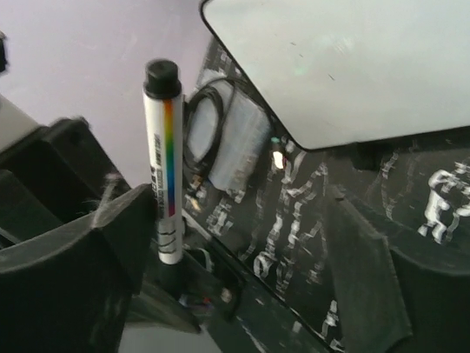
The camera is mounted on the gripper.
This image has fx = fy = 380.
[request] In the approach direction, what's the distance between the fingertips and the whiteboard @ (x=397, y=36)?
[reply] about 6.6 inches
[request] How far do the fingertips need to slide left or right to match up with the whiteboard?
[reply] right 4.6 inches
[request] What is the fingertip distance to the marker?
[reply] about 2.5 inches
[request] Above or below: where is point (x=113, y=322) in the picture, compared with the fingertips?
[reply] below
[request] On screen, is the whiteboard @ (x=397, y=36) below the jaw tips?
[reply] no
